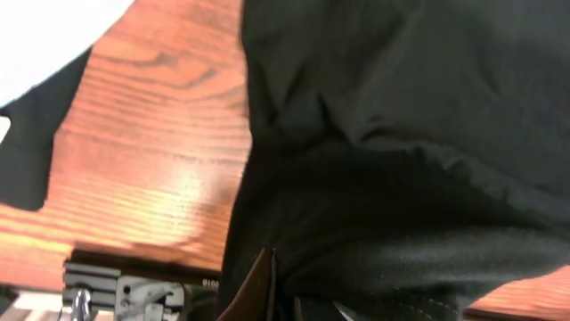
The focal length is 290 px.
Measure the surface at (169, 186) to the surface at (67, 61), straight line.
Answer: Best guess: 12.2 centimeters.
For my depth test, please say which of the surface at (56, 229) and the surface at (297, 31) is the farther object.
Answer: The farther one is the surface at (56, 229).
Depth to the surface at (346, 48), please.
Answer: Maybe 22.3 centimeters.
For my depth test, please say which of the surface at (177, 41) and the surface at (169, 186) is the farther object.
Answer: The surface at (169, 186) is the more distant one.
